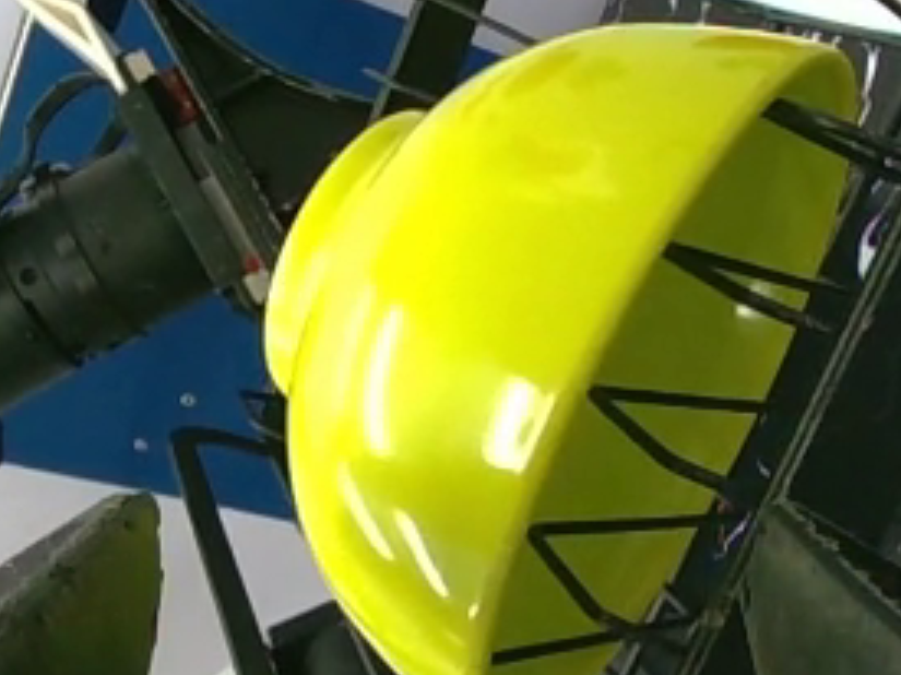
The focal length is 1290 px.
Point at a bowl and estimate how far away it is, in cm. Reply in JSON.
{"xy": [542, 375], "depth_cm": 15.3}
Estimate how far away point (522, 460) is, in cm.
15.4
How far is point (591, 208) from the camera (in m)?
0.157
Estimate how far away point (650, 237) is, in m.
0.153
